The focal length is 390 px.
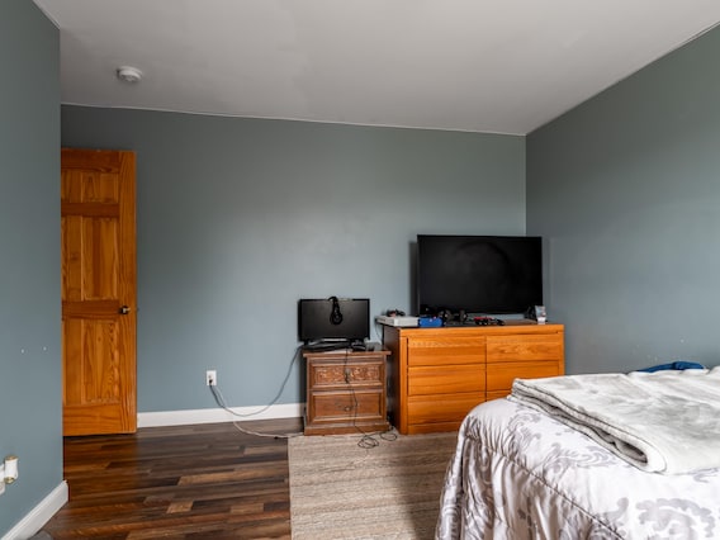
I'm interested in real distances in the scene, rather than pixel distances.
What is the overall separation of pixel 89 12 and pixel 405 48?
1.62 metres

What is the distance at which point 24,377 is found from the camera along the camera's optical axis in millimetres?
1713

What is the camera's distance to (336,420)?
113 inches

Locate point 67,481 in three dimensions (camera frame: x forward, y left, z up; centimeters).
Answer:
(217, 163, -118)

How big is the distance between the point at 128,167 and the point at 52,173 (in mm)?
944

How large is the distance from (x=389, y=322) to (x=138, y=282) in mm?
1959

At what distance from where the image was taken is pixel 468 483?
4.06ft

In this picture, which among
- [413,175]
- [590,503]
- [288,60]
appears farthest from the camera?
[413,175]

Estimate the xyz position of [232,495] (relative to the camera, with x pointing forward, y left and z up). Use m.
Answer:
(2.02, 0.66, -1.16)

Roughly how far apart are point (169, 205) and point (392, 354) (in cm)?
209

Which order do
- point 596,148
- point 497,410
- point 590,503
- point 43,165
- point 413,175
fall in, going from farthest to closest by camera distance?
point 413,175
point 596,148
point 43,165
point 497,410
point 590,503

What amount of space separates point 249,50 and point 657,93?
95.3 inches

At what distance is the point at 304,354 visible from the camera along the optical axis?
9.30 ft

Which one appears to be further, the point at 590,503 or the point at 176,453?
the point at 176,453

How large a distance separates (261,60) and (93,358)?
2345 mm

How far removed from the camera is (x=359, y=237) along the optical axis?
336 cm

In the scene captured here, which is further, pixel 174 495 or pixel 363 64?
pixel 363 64

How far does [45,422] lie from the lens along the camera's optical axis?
185 centimetres

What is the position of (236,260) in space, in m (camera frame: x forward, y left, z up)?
(3.15, 1.00, 0.08)

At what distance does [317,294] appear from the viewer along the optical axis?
10.7ft

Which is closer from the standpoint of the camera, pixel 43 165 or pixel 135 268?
pixel 43 165

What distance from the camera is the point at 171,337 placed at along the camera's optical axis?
3.04 meters

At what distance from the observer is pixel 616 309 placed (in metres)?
2.66
